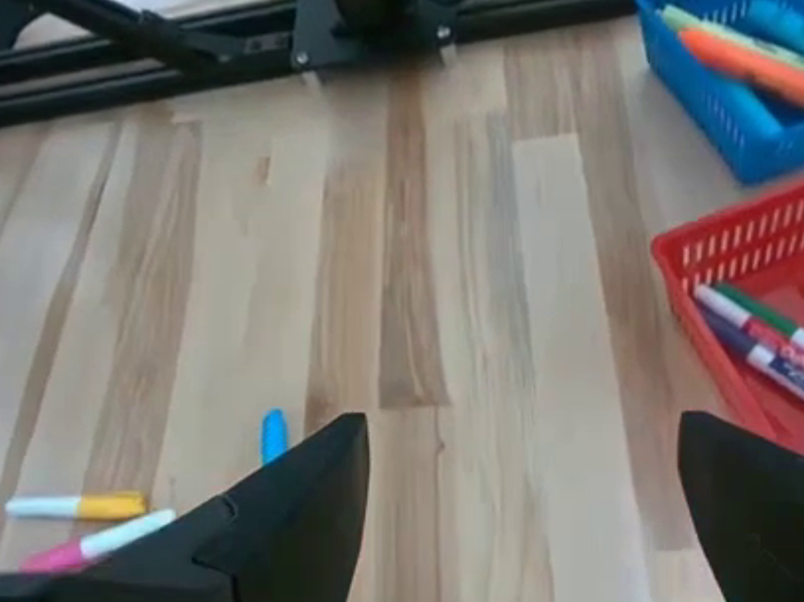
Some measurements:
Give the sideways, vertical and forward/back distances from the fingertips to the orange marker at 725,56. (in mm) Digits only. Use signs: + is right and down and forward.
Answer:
[150, -71, 325]
